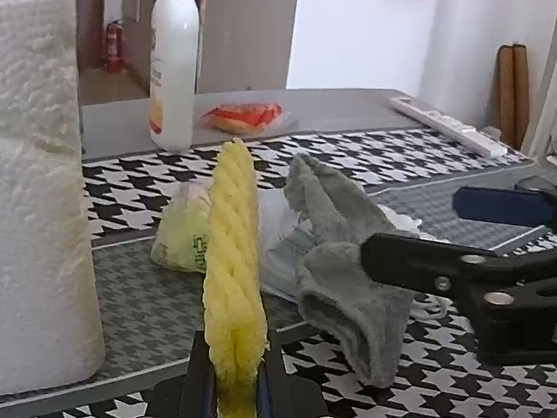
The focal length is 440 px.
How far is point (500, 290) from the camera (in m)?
0.107
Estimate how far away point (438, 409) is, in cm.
18.3
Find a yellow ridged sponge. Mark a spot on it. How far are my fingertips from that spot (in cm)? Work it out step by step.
Where the fingertips would meet: at (233, 344), depth ~ 13.1 cm
Yellow ridged sponge: at (232, 299), depth ~ 9.8 cm
Forward = object depth - fingertip depth = 9.8 - 13.1 = -3.3 cm
Right of the fingertips ~ 0.0 cm
Down from the fingertips ~ -1.9 cm
Straight-line distance = sqrt(forward**2 + right**2 + down**2) = sqrt((-3.3)**2 + 0.0**2 + (-1.9)**2) = 3.8 cm
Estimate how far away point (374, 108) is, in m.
0.585
